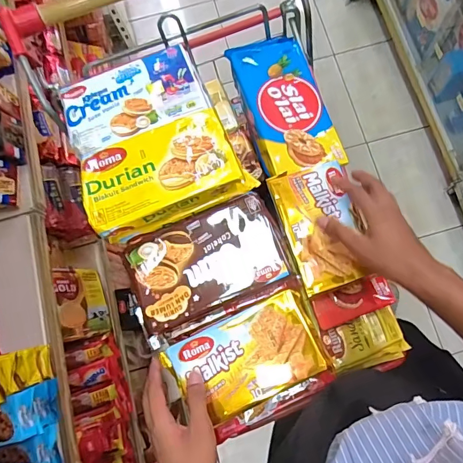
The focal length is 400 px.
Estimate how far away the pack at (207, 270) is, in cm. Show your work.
Opposite edges: (136, 297), (281, 235)
Physical size ≈ 20.8 cm
Apparent size = sqrt((281 - 136)^2 + (297 - 235)^2) = 158 px
Depth = focal length * physical size / apparent size = 400 * 20.8 / 158 = 52.7 cm
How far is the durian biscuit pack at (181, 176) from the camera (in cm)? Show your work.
Opposite edges: (84, 209), (233, 148)
Physical size ≈ 21.3 cm
Apparent size = sqrt((233 - 84)^2 + (209 - 148)^2) = 161 px
Depth = focal length * physical size / apparent size = 400 * 21.3 / 161 = 52.9 cm
